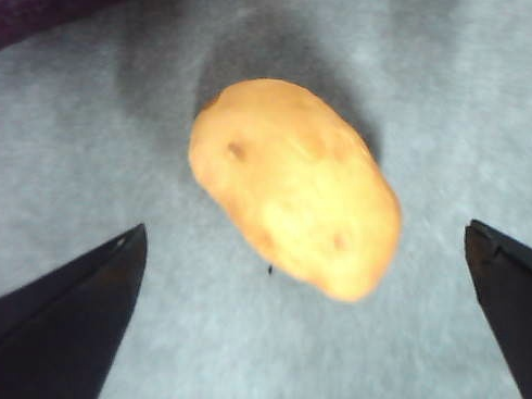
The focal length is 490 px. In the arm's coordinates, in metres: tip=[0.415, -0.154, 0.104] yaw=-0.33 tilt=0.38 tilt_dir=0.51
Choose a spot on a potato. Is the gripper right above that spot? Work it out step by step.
Potato: at (295, 178)
Where the gripper would land: (282, 211)
Offset right in the picture: about 0.005 m
Offset up in the picture: about 0.011 m
Picture right, in the arm's axes = (cos(yaw), sin(yaw)) = (cos(-0.33), sin(-0.33)) = (0.946, -0.324)
Picture up, in the arm's axes = (-sin(yaw), cos(yaw)) = (0.324, 0.946)
Move = offset right * picture right + offset up * picture up = 0.005 * (0.946, -0.324) + 0.011 * (0.324, 0.946) = (0.008, 0.009) m
New position = tip + move = (0.415, -0.154) + (0.008, 0.009) = (0.423, -0.145) m
Length of the move = sqrt(0.008^2 + 0.009^2) = 0.012 m
Lined up (within 0.02 m)? 0.012 < 0.02, so yes
